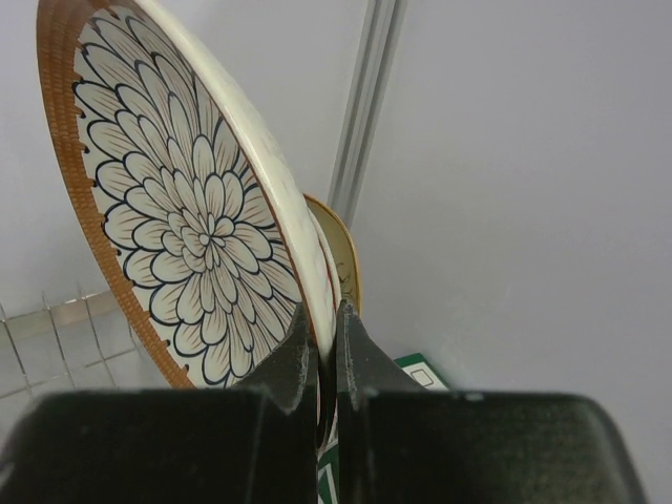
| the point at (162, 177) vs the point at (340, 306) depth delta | 7.9 centimetres |
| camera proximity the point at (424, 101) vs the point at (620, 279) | the point at (620, 279) |
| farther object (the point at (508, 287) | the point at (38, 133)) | the point at (508, 287) |
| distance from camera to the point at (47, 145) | 32.3 centimetres |
